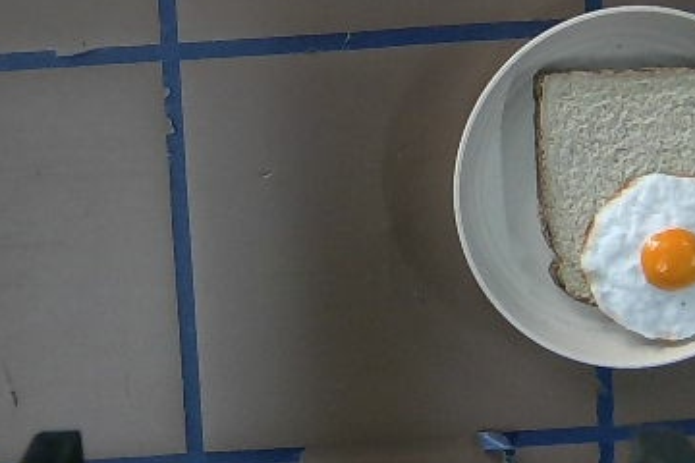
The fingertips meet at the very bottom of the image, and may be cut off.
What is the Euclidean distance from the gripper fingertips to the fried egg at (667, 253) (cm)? 37.9 centimeters
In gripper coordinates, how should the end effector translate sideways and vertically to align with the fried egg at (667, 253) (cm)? right by 19.5 centimeters and down by 4.4 centimeters
